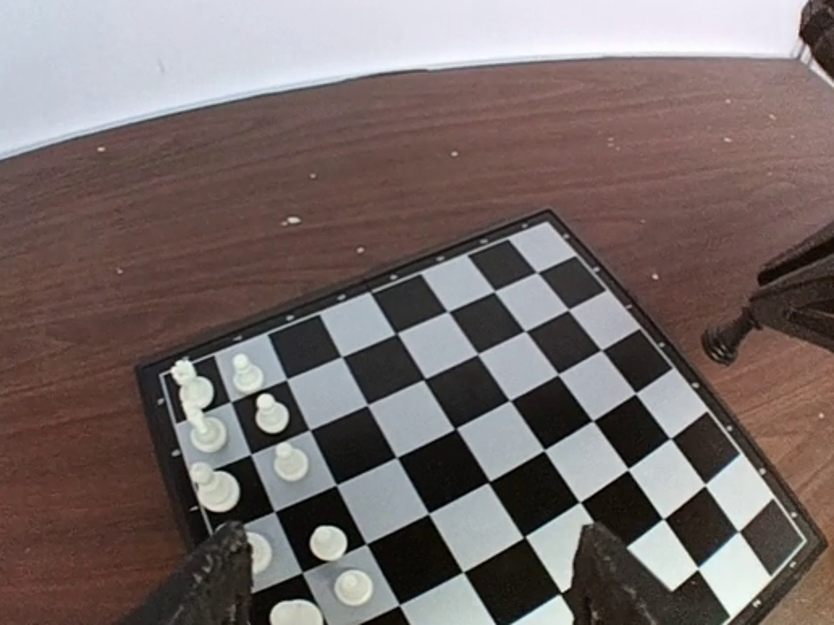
Operator: If the hand keeps moving straight where it points, how far until the fingertips are level with the small black-and-pale-grey checked chessboard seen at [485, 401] in centimeters? Reply in plain English.
Robot: Approx. 15.5 centimetres.
Operator: If the hand keeps moving straight where it points, how far until the fingertips are level with the white plastic chessmen seen at [294, 619] in centimeters? Reply in plain English.
Robot: Approx. 5.3 centimetres.
Operator: What side-to-side motion aligns the claw with the white plastic chessmen seen at [294, 619] in centimeters? Reply in plain English.
Robot: Probably 4.9 centimetres to the left.
Operator: Looking at the wrist feed, should the fingers be moved up or down to point at the white plastic chessmen seen at [294, 619]? Reply in plain English.
Robot: Direction: down.
Operator: does the gripper's pointing line pass within 4.1 centimetres of the small black-and-pale-grey checked chessboard
Robot: no
